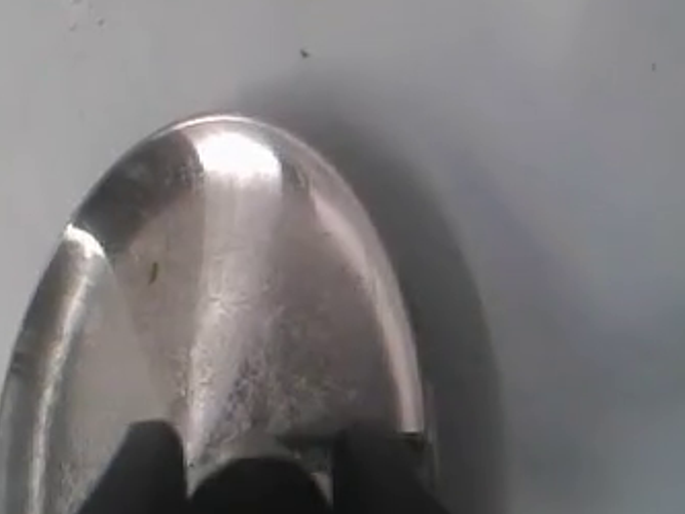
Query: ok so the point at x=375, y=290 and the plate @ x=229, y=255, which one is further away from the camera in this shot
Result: plate @ x=229, y=255
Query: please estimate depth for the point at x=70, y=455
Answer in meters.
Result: 0.403
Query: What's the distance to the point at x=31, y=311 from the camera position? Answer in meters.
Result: 0.436
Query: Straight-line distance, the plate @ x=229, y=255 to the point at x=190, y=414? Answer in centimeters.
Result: 5.8
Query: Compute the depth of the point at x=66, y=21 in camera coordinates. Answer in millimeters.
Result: 511
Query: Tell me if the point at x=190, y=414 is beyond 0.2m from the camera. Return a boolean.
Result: true
